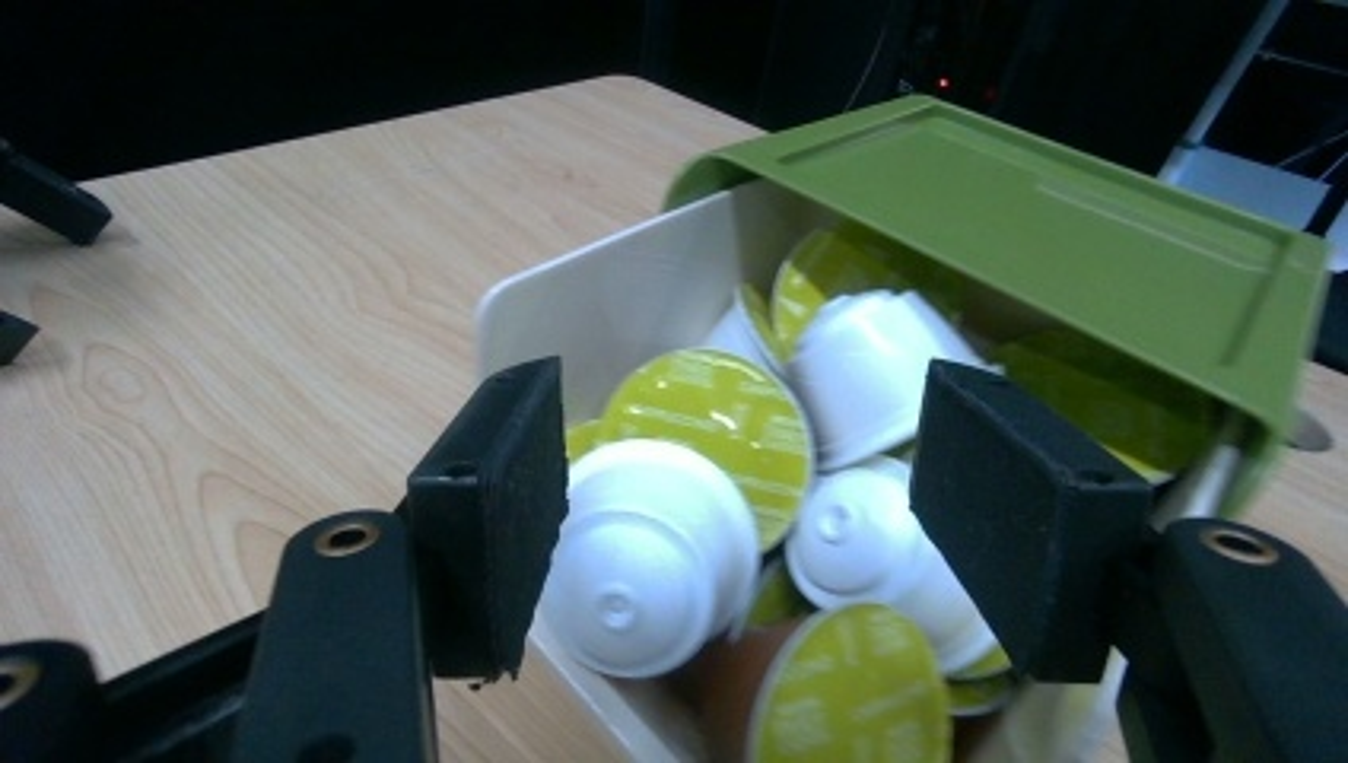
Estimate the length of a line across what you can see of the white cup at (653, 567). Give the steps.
Actual size ≈ 5.0 cm
Edge pixels: (629, 675), (681, 446)
Apparent size = √((681 − 629)² + (675 − 446)²) = 235 px
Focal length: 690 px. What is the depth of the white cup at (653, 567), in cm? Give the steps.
Depth = focal length × actual size ÷ apparent size = 690 × 5.0 ÷ 235 = 14.7 cm
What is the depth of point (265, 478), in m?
0.243
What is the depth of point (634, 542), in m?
0.138
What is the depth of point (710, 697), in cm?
14.4
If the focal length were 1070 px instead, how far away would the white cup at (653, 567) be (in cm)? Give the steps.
Depth = focal length × actual size ÷ apparent size = 1070 × 5.0 ÷ 235 = 22.8 cm
